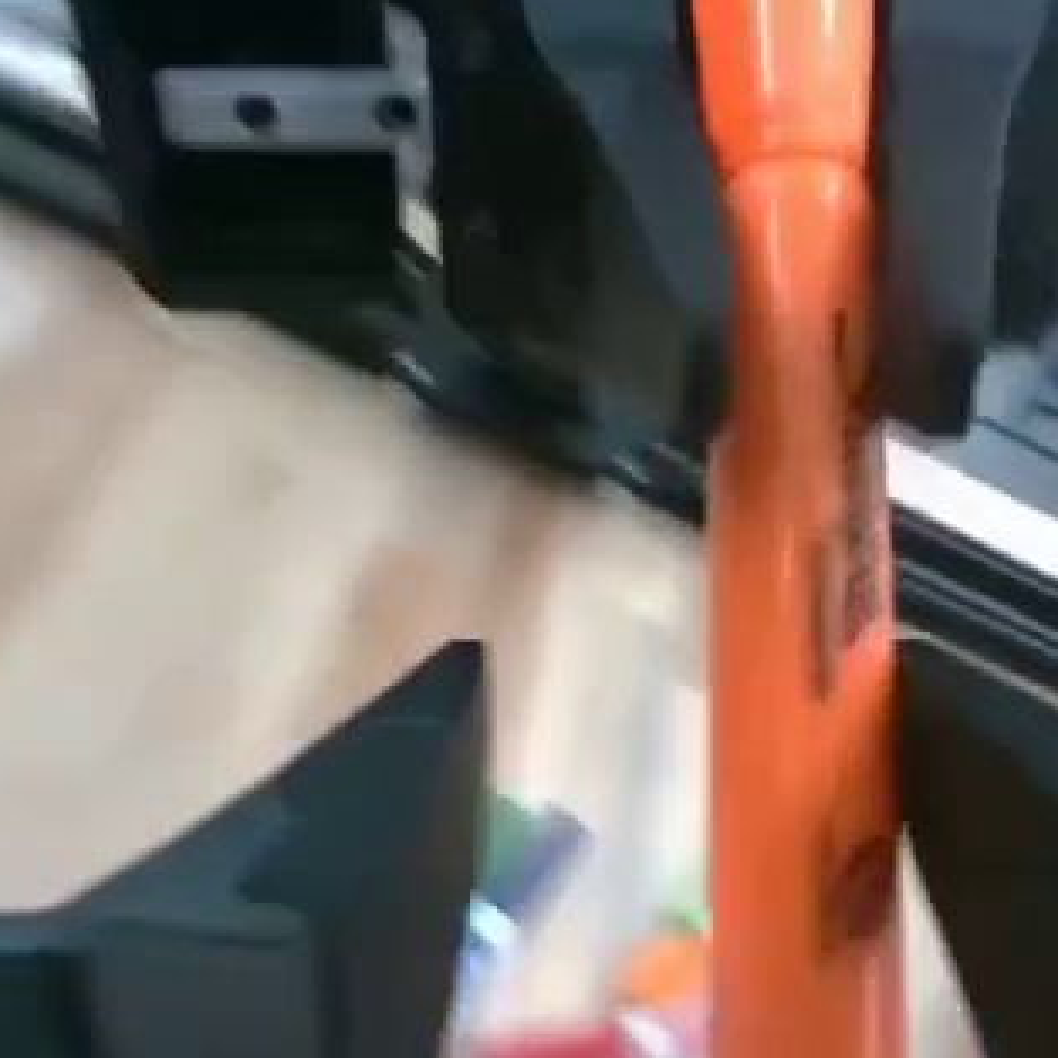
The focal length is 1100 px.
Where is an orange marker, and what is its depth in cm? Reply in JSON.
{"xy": [785, 11], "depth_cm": 10.8}
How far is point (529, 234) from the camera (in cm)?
14.1
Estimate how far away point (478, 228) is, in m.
0.14
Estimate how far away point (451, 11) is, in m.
0.13
